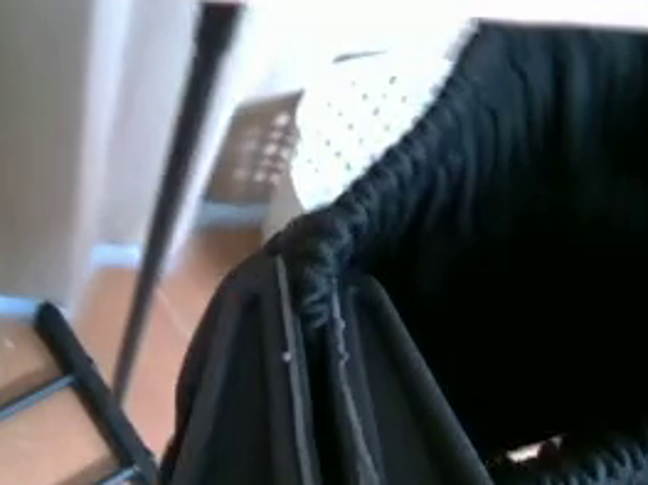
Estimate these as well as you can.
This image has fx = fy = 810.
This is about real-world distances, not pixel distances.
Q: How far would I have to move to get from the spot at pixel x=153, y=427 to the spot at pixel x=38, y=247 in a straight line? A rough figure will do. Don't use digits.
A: thirty-three centimetres
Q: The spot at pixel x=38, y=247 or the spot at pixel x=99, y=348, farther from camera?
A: the spot at pixel x=99, y=348
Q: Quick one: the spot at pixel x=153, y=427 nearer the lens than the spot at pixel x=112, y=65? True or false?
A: false
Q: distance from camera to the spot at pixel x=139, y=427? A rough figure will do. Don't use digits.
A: one hundred sixteen centimetres
